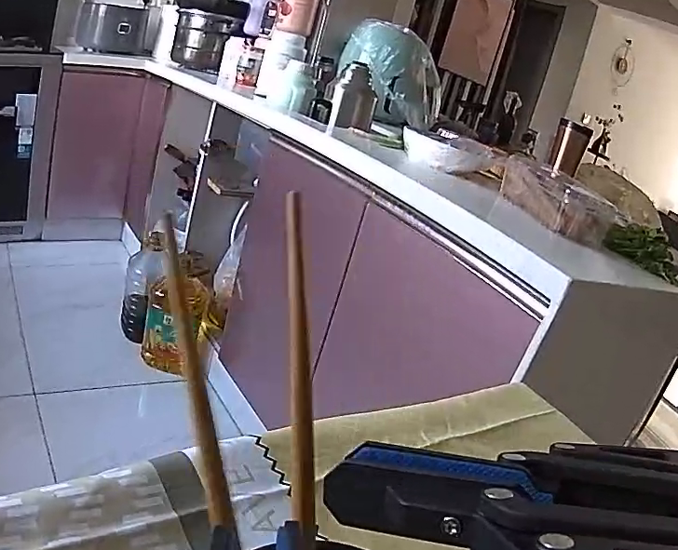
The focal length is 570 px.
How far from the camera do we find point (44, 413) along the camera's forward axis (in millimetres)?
1263

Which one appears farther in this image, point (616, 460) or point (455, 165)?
point (455, 165)

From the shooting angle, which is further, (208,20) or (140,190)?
(140,190)

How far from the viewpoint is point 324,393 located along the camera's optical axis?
111.4cm

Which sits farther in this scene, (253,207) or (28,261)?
(28,261)

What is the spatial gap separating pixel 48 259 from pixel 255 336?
1122 mm

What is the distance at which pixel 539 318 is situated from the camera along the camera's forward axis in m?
0.715

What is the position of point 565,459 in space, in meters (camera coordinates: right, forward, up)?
(0.071, 0.159, -0.052)

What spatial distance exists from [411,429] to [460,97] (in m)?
3.600

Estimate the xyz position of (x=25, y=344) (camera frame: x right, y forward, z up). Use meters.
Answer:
(-0.908, 1.488, -0.175)

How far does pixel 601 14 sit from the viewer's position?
3952mm

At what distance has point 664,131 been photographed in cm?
481.3

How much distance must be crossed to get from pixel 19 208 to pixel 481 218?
187.9cm

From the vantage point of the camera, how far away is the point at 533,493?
139mm

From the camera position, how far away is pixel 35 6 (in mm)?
2002

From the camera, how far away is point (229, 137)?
1592mm

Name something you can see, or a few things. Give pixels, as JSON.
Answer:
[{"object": "wooden chopstick", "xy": [196, 384]}]

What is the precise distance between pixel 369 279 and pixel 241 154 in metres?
0.707
